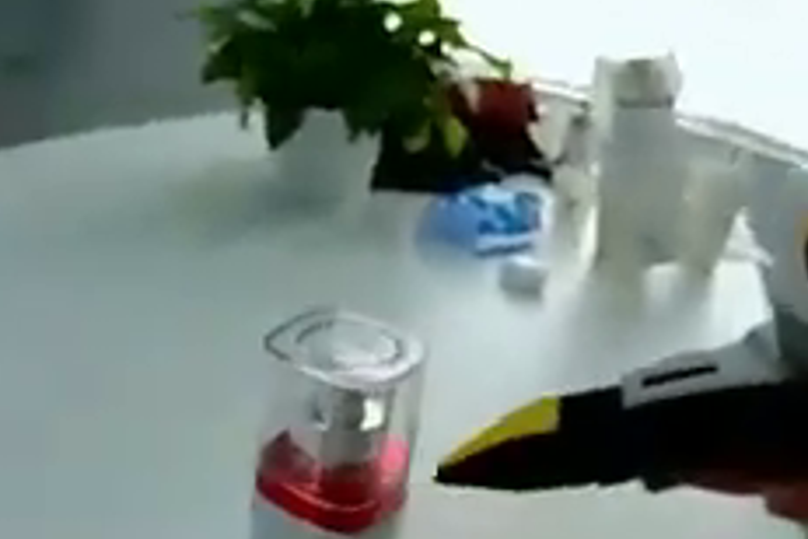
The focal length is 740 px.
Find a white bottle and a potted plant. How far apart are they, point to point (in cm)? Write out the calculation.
White bottle: pixel (348, 372), depth ≈ 19.3 cm
Potted plant: pixel (348, 57), depth ≈ 84.4 cm
Offset in the image plane ≈ 39.5 cm
Depth offset = 84.4 - 19.3 = 65.1 cm
Distance = √(offset in the image plane² + depth offset²) = √(39.5² + 65.1²) = 76.1 cm
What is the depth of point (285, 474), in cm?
20.6
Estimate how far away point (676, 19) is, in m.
1.879
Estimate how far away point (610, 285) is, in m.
0.832
